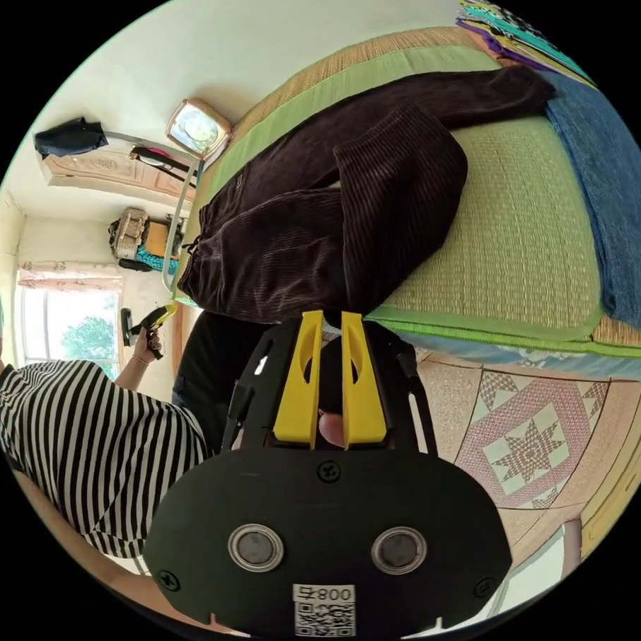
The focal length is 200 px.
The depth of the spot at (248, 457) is 0.048 metres.
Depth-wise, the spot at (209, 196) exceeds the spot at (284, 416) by 0.613 metres.
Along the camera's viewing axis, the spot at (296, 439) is 0.059 metres out.
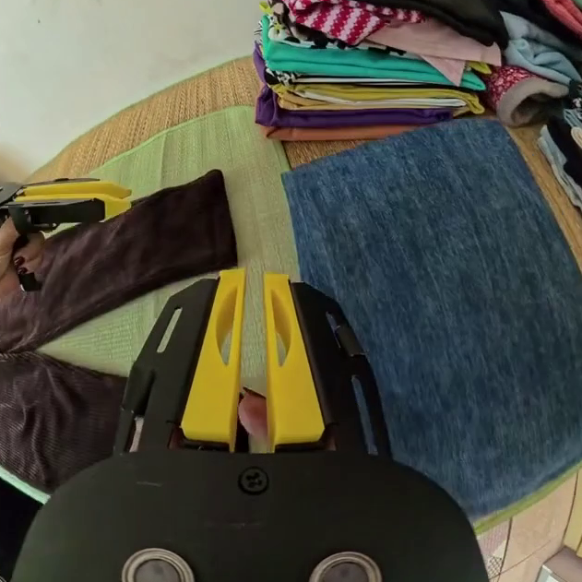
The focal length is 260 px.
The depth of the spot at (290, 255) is 0.276 metres.
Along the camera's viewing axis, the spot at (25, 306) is 0.327 metres out.
